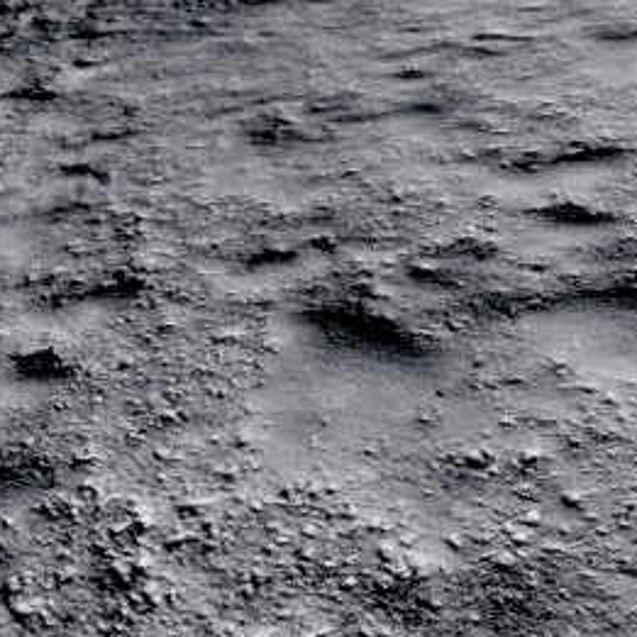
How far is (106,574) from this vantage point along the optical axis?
390cm

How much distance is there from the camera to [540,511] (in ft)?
12.1

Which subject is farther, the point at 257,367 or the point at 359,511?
the point at 257,367

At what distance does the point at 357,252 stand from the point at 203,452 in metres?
2.29

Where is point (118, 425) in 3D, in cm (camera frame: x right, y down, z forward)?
(-129, 70, 492)

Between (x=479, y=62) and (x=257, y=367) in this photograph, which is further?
(x=479, y=62)

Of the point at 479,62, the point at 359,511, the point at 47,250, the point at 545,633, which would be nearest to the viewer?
the point at 545,633

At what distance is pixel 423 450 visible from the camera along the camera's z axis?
420cm

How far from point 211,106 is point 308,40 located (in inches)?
95.8

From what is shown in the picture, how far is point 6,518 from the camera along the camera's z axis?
173 inches

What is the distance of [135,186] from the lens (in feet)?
27.3

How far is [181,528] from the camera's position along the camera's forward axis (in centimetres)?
406

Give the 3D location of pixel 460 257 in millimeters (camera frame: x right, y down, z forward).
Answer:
(1016, -433, 5771)

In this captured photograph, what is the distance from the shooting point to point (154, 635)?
3533 mm

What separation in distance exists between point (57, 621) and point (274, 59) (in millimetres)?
9142

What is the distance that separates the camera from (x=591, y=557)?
344cm

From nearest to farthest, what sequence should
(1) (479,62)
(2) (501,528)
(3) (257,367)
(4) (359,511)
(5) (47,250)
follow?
(2) (501,528)
(4) (359,511)
(3) (257,367)
(5) (47,250)
(1) (479,62)

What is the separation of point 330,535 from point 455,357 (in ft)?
4.92

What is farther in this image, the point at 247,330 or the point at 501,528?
the point at 247,330

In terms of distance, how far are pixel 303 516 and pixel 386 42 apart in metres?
8.33

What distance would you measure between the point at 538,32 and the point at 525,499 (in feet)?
24.7

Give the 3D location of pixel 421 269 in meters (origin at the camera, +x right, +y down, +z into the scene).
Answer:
(0.73, -0.34, 5.74)

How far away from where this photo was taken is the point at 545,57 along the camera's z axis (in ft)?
29.3
